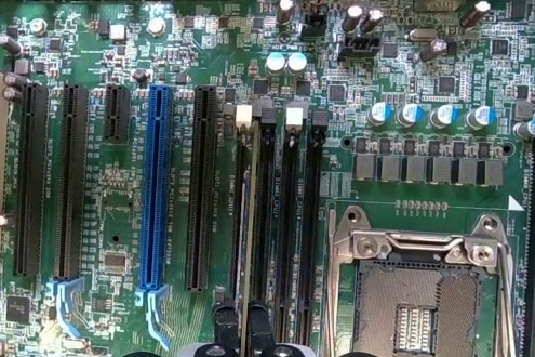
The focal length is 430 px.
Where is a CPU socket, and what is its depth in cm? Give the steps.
Pixel: (412, 313)
Endpoints: (326, 300), (511, 311)
Size in pixels = sqrt((511 - 326)**2 + (311 - 300)**2) = 185 px
Real size ~ 7.5 cm
Depth = focal length * real size / size in pixels = 430 * 7.5 / 185 = 17.4 cm
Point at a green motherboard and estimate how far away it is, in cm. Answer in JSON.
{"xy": [121, 206], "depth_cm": 19.9}
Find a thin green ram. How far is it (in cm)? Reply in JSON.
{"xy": [239, 260], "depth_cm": 19.1}
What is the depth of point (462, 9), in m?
0.18
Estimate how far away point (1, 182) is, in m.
0.20
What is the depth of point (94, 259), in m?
0.20
